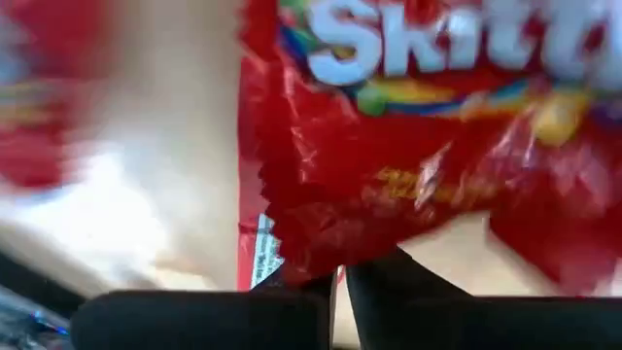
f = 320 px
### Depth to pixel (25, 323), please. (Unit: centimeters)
23.5 centimeters or so.

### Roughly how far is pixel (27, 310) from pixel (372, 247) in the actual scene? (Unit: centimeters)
roughly 28.4 centimeters

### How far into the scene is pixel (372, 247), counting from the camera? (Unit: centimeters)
It's about 8.2 centimeters away.

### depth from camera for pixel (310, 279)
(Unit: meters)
0.065 meters from the camera.

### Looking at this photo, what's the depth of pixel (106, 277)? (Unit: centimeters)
18.1 centimeters.

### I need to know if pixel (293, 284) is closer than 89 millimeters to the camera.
Yes.

